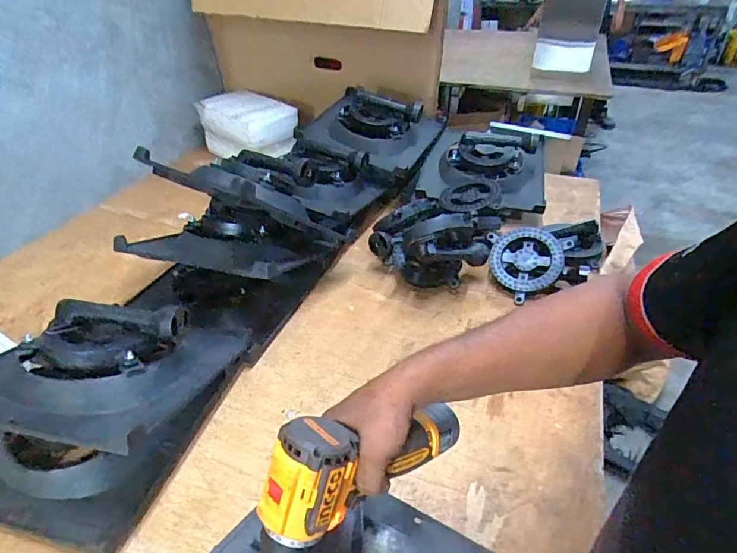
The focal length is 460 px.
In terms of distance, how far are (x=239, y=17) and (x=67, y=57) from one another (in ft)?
1.45

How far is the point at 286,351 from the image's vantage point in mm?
764

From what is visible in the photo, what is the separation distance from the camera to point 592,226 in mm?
994

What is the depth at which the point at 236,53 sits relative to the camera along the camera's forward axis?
53.89 inches

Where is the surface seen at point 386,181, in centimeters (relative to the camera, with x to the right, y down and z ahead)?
(4.3, -22.4, 108.3)

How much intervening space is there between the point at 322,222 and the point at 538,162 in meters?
0.55

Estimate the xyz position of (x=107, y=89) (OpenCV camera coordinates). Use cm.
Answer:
(-63.3, -45.3, 111.9)

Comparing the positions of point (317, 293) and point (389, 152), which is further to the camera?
point (389, 152)

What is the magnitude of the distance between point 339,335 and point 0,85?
820mm

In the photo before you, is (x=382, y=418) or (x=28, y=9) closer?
(x=382, y=418)

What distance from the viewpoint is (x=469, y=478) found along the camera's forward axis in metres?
0.59

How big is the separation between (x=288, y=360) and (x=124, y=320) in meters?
0.25

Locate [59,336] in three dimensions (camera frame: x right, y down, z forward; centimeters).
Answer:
(-38.6, 7.5, 57.6)

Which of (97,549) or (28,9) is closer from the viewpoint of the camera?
(97,549)

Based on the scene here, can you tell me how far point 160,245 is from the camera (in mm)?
772

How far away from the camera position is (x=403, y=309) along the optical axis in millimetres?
854

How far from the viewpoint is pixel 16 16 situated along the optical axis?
89.0 cm

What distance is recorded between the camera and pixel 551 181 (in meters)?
1.25

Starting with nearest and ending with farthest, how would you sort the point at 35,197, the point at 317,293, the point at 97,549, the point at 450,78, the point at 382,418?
the point at 382,418 → the point at 97,549 → the point at 317,293 → the point at 35,197 → the point at 450,78

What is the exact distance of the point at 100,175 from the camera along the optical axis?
1.17 metres

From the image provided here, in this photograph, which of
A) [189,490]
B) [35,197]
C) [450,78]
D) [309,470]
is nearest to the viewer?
[309,470]

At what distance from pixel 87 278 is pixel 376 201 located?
0.62 metres

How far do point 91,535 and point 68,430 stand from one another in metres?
0.14
